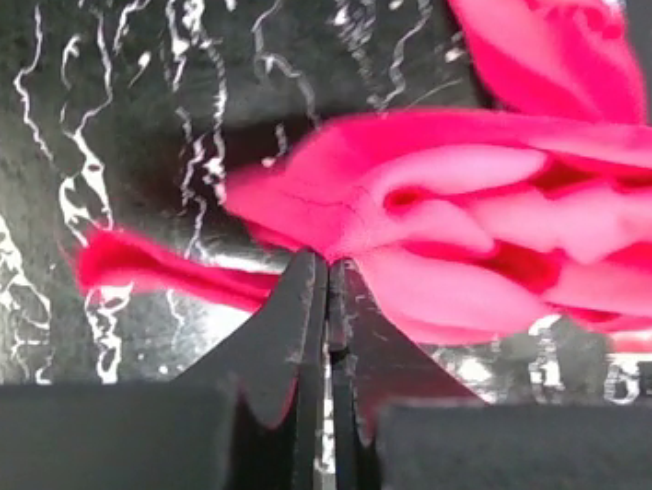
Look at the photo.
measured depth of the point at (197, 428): 4 cm.
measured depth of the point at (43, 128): 38 cm.
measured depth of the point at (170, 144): 40 cm.
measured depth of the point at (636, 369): 52 cm.
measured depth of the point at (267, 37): 41 cm.
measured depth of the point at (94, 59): 39 cm.
